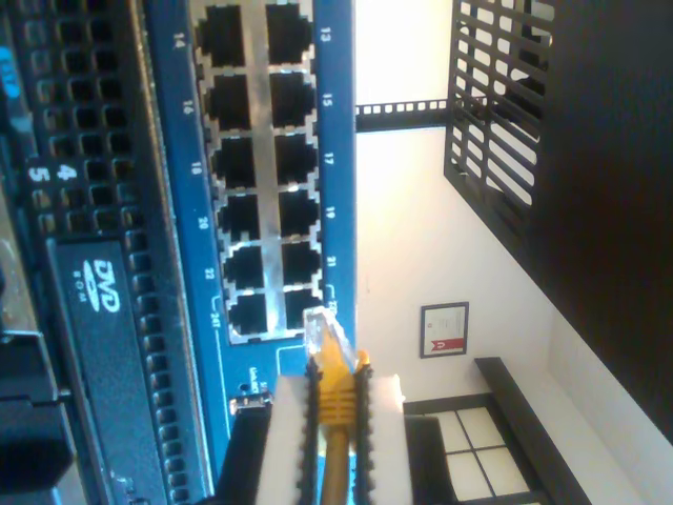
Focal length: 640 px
- depth of the point at <403, 92>: 217.4 centimetres
- depth of the point at <215, 159>: 15.1 centimetres
- depth of the point at <541, 56>: 38.3 centimetres
- depth of the point at <148, 280>: 15.0 centimetres
- depth of the point at <256, 77>: 14.3 centimetres
- depth of the point at <585, 297>: 35.6 centimetres
- depth to the point at <478, 97>: 49.6 centimetres
